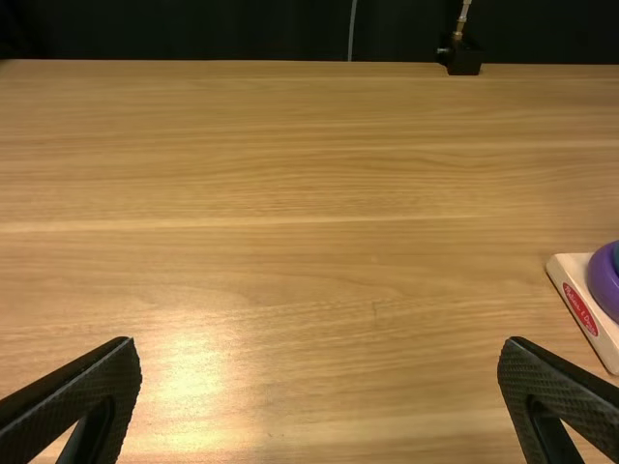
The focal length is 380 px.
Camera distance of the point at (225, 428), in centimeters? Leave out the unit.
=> 19.2
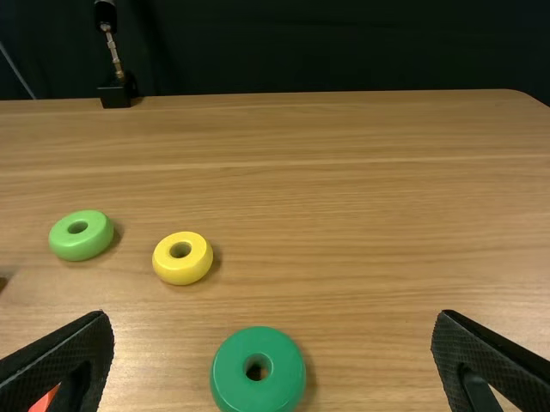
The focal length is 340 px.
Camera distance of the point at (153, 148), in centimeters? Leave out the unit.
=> 44.6
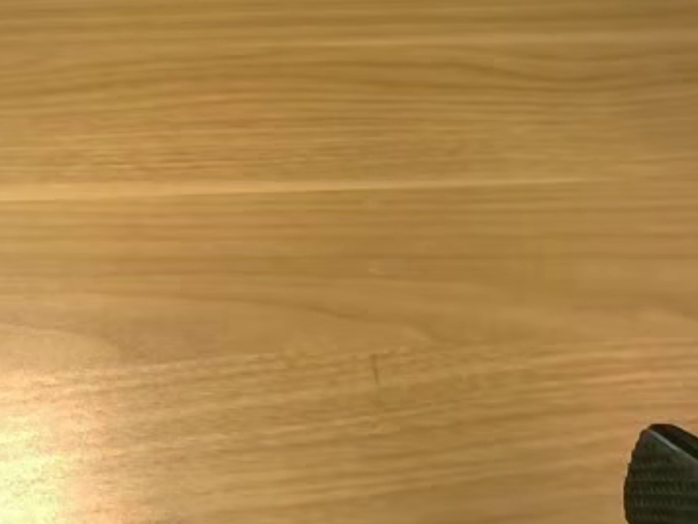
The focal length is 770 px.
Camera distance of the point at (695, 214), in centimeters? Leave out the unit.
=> 32.9
